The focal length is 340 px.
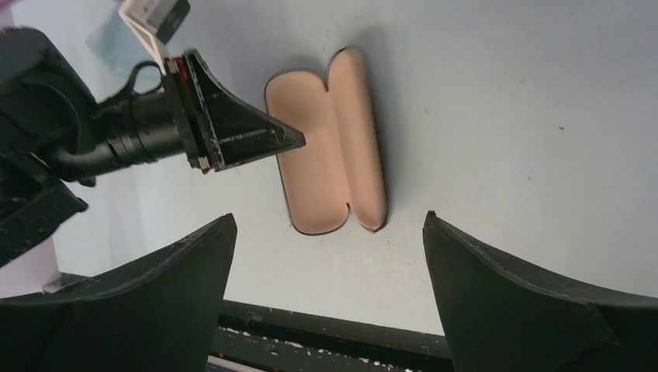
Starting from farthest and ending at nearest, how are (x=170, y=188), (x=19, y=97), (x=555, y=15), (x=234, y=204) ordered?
(x=170, y=188), (x=234, y=204), (x=555, y=15), (x=19, y=97)

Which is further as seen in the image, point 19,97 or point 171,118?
point 171,118

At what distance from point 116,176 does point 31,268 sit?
0.354m

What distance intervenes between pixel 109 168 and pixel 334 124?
0.202 meters

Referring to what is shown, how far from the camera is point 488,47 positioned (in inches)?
10.44

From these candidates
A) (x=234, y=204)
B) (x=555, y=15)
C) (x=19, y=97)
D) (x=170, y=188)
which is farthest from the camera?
(x=170, y=188)

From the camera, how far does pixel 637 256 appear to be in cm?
23.9

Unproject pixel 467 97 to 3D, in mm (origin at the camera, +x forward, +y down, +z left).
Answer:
(277, -74, -113)

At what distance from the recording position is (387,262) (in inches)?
12.96

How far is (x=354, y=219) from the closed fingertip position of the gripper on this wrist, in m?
0.191

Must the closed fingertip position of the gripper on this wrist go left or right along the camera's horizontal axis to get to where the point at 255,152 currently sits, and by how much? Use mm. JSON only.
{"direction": "left", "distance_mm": 67}

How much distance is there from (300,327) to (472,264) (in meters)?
0.337

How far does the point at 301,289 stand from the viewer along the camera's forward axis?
38.2cm

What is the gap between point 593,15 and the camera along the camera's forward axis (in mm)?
233

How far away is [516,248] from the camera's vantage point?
27.5 centimetres

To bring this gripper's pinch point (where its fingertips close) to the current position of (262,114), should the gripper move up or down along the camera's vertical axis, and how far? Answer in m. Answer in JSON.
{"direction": "up", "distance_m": 0.081}

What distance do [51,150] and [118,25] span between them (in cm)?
29.5

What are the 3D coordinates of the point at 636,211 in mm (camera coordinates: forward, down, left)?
(236, 18, -218)

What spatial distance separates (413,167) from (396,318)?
15.3 centimetres

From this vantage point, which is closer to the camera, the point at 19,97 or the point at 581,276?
the point at 19,97

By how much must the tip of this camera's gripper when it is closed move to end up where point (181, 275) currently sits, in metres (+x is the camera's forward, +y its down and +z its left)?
(-0.055, 0.009, 0.041)

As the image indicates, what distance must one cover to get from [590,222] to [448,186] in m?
0.106

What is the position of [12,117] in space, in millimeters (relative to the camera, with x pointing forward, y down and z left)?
(216, -45, 208)

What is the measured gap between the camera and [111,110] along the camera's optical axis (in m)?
0.260

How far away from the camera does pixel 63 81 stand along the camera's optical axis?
0.224 m

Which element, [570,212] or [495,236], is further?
[495,236]

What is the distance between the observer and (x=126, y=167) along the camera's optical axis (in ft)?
0.929
